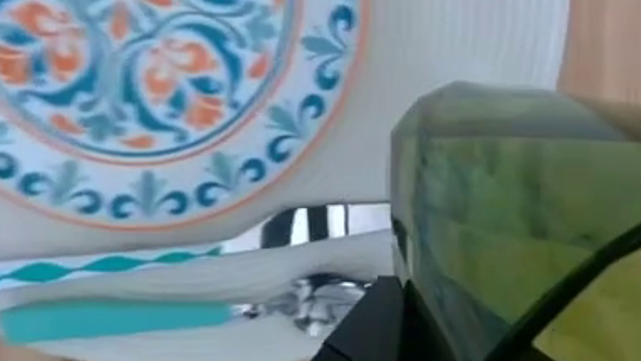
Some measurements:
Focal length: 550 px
The camera sees the surface at (267, 296) at a depth of 277 millimeters.
The estimated distance from the surface at (151, 167) to the surface at (161, 39) is 57 millimeters.
The estimated depth of the surface at (348, 123) from the camera is 257 millimeters.
